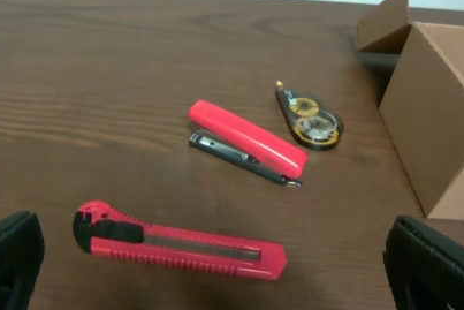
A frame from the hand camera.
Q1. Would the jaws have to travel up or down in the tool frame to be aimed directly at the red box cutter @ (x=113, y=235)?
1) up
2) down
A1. 2

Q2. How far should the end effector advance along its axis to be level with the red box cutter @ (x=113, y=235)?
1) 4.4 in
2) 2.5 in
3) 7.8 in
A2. 1

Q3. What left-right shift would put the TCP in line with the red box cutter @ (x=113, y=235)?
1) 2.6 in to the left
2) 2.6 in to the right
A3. 1

